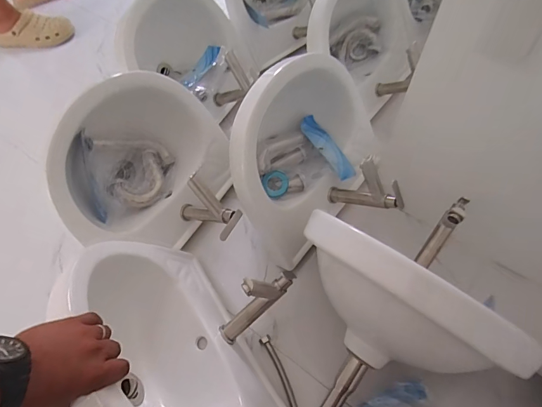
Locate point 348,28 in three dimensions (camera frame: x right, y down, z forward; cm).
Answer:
(22.8, -51.0, 108.7)

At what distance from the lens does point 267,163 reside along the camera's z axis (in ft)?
2.70

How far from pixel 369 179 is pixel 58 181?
58.1 cm

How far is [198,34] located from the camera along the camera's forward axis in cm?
104.2

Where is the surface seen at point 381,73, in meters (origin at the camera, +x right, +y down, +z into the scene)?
(0.321, -0.376, 1.079)

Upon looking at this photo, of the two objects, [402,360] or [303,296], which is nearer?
[402,360]

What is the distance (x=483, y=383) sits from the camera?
0.71 meters

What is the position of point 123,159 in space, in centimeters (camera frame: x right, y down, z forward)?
(-31.6, -9.4, 78.5)

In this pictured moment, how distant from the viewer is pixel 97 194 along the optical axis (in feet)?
2.45

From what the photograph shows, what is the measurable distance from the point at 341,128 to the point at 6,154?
3.142 ft

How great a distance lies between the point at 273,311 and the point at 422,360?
1.241ft

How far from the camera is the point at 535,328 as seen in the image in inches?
30.69

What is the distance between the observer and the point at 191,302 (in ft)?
2.23

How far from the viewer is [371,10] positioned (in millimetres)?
1079

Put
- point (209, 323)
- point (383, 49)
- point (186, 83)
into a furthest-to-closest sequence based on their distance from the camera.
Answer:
1. point (383, 49)
2. point (186, 83)
3. point (209, 323)

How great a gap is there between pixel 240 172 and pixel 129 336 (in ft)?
1.15

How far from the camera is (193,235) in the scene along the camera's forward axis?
85.3cm

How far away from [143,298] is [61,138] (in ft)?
1.04

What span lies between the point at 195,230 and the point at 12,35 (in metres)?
1.12

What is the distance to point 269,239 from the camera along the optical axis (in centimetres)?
76.8

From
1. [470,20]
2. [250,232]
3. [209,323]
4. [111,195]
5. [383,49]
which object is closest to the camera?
[470,20]

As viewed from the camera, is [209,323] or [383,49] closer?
[209,323]

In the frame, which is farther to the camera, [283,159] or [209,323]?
[283,159]
